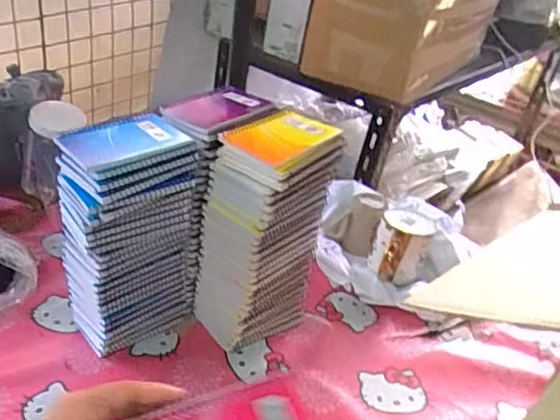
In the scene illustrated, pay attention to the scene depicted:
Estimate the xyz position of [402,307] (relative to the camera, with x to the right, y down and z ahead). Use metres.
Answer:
(0.171, 0.141, 0.873)

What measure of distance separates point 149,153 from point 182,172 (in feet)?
0.17

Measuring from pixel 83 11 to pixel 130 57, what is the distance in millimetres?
156

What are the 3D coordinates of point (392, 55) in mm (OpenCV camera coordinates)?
(190, -269, 1075)

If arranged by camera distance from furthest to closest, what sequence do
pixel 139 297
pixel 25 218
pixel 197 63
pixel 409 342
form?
pixel 197 63
pixel 25 218
pixel 409 342
pixel 139 297

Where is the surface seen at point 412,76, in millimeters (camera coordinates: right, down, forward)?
(228, -237, 1101)

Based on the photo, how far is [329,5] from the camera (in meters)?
1.10

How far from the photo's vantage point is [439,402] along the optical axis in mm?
744

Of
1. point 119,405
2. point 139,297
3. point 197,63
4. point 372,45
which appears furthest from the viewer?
point 197,63

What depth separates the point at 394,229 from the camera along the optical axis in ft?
2.93

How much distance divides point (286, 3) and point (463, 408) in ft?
2.76

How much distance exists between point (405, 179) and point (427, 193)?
0.10m

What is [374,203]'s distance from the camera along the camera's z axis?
96.4 cm

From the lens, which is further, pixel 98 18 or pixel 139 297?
pixel 98 18

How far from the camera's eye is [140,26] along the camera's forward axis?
122.3 centimetres

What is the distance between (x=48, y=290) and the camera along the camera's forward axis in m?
0.79

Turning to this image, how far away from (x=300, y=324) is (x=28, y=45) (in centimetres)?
72.0

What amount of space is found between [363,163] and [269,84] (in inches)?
11.42

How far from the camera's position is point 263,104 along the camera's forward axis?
29.36 inches

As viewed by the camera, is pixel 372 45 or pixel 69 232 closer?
pixel 69 232

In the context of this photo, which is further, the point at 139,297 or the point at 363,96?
the point at 363,96

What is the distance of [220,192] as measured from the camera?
0.68 meters

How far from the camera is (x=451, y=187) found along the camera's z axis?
4.673 feet
